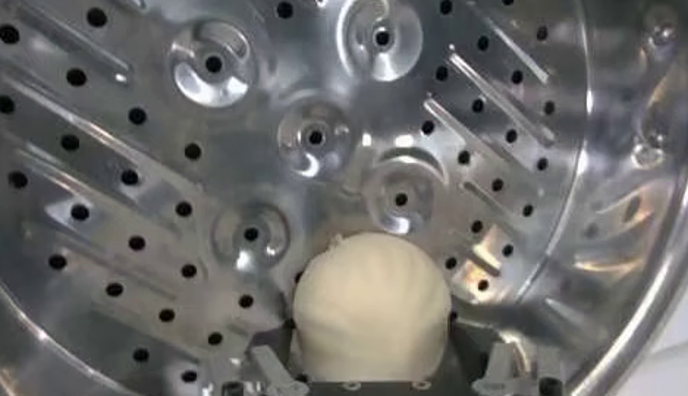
> i need the depth for the spot at pixel <564, 134>
(A) 6.4 in
(B) 9.5 in
(B)
> From the camera's viewpoint, is the spot at pixel <62, 184> closer in than the spot at pixel <615, 82>?
(A) No
(B) Yes
(B)
> For this image, is the spot at pixel <583, 330> less than 4 in away from the camera?
(A) Yes
(B) No
(B)
> What's the spatial distance between the spot at pixel <583, 330> and the spot at pixel <564, 134>?
(A) 1.5 in
(B) 1.0 in
(C) 3.8 in
(D) 2.4 in
(C)
> I want to know how far the spot at pixel <68, 380> is from the camera.
(A) 2.8 in
(B) 13.0 in
(C) 7.8 in
(D) 4.7 in
(C)
> Measure the straight-line distance from the spot at pixel <187, 275> to the spot at pixel <615, 82>.
(A) 14.2 in
(B) 8.5 in
(B)
